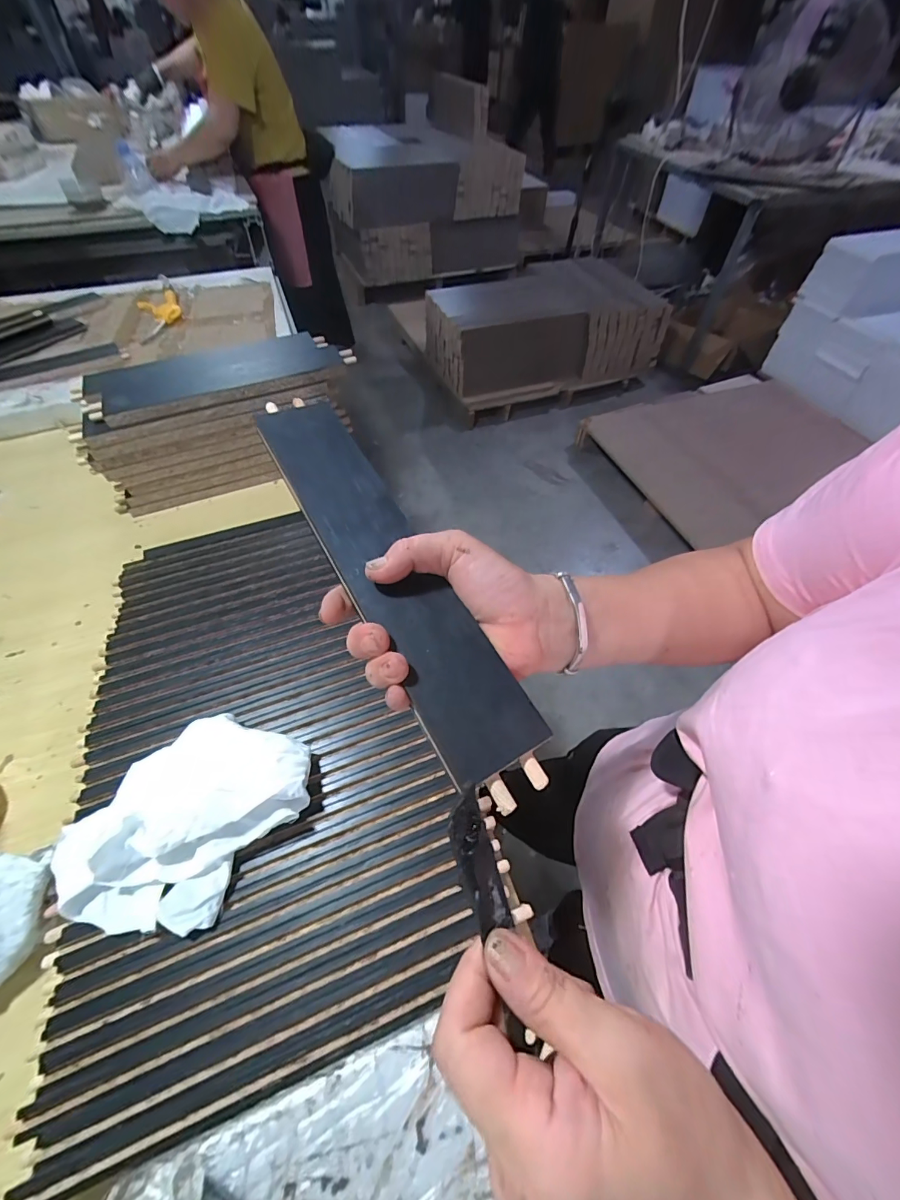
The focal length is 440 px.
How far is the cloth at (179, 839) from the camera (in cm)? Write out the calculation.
Endpoints: (265, 731), (104, 933)
Actual size: about 18.6 cm
Size in the image = sqrt((265 - 104)^2 + (933 - 731)^2) = 258 px
Distance from the camera = focal length * actual size / size in the image = 440 * 18.6 / 258 = 31.7 cm
